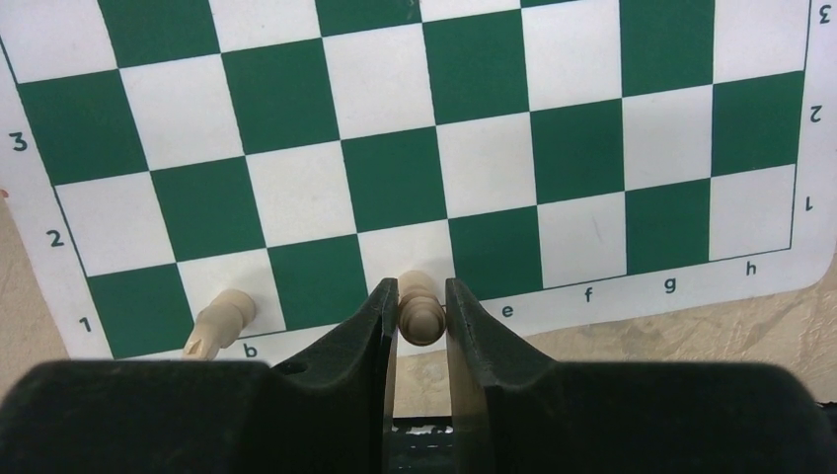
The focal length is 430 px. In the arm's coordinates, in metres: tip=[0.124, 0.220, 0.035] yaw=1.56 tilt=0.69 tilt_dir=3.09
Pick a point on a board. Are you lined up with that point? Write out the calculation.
Board: pixel (568, 152)
Going straight down, the gripper lands at: (422, 287)
Error right in the picture ≈ 0.059 m
Error up in the picture ≈ 0.047 m
Picture right, in the arm's axes = (cos(yaw), sin(yaw)) = (cos(1.56), sin(1.56)) = (0.011, 1.000)
Picture up, in the arm's axes = (-sin(yaw), cos(yaw)) = (-1.000, 0.011)
Move = error right · picture right + error up · picture up = 0.059 · (0.011, 1.000) + 0.047 · (-1.000, 0.011) = (-0.046, 0.060) m
Goal = tip + move = (0.124, 0.220) + (-0.046, 0.060) = (0.078, 0.280) m
Length of the move = √((-0.046)² + 0.060²) = 0.076 m
Lined up (within 0.02 m)? 0.076 ≥ 0.02, so no
